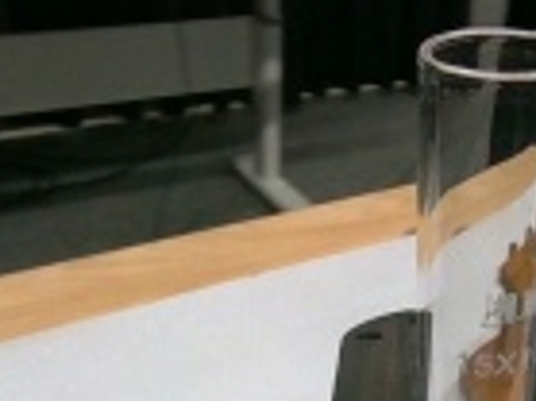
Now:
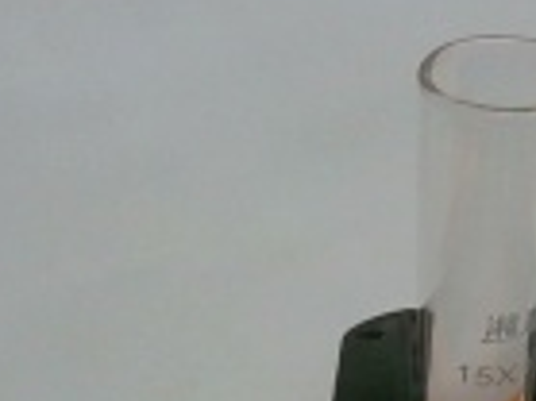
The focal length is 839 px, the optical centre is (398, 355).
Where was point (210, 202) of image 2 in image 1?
out of view
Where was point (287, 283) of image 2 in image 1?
out of view
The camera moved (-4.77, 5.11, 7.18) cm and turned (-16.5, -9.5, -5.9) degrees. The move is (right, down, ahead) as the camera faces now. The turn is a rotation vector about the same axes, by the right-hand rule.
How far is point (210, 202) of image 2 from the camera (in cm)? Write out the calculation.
Match in image 1: out of view, so can't triangulate
Depth by eye ~ 23.0 cm
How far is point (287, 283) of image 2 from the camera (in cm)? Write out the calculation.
Match in image 1: out of view, so can't triangulate
Depth by eye ~ 21.4 cm
